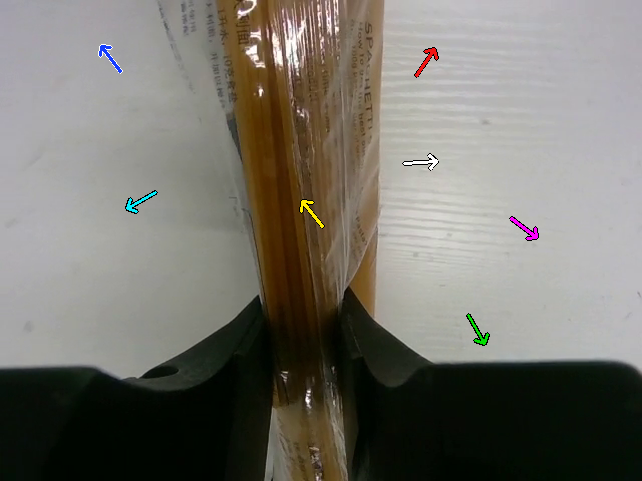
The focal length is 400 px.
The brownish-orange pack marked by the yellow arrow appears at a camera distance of 10.6 cm.
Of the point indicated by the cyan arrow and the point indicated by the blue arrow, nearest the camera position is the point indicated by the blue arrow.
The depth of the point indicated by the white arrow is 16.7 cm.
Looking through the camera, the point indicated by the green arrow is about 21.2 cm away.
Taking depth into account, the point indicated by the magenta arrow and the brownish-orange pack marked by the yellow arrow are 13.1 cm apart.
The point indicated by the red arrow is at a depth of 14.8 cm.
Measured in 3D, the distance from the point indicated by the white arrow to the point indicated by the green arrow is 10.7 cm.
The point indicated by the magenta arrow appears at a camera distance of 18.3 cm.
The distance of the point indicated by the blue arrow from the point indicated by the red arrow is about 12.4 cm.
